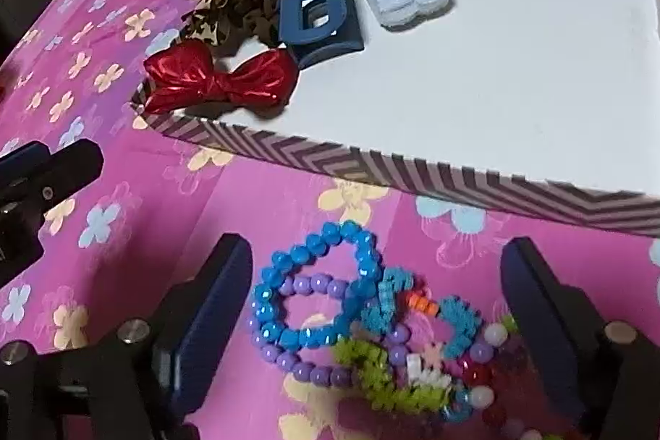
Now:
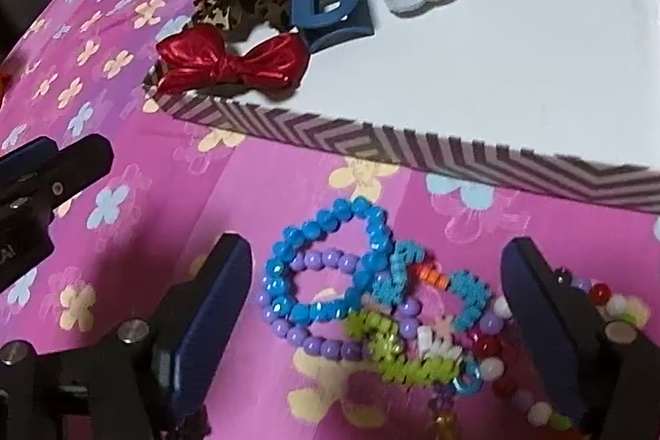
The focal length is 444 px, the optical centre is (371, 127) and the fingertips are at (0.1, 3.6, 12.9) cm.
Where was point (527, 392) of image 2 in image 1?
[518, 420]
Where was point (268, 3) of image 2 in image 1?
[256, 17]
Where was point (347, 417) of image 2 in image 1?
out of view
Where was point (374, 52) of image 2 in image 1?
[364, 67]
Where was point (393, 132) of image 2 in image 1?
[381, 157]
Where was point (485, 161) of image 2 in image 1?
[475, 187]
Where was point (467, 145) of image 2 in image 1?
[457, 171]
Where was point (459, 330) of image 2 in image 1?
[449, 357]
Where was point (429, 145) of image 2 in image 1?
[418, 170]
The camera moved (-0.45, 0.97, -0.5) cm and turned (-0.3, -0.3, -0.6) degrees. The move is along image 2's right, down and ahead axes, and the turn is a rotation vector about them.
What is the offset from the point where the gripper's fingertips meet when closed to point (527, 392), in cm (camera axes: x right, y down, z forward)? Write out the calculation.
In image 1: (518, 420)
Lens distortion: too large to triangulate
Depth ≈ 14.2 cm
Right of the camera ≈ 6.1 cm
Down from the camera ≈ 10.3 cm
Offset = (right, down, depth) − fingertips = (6.1, 10.3, 14.2) − (0.1, 3.6, 12.9) = (6.0, 6.7, 1.3) cm
Is that point where the fingertips would close? no
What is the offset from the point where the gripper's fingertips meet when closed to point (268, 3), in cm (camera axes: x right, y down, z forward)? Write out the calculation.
In image 1: (256, 17)
Lens distortion: too large to triangulate
Depth ≈ 31.3 cm
Right of the camera ≈ -7.7 cm
Down from the camera ≈ -9.2 cm
Offset = (right, down, depth) − fingertips = (-7.7, -9.2, 31.3) − (0.1, 3.6, 12.9) = (-7.8, -12.8, 18.4) cm
Is that point where the fingertips would close? no
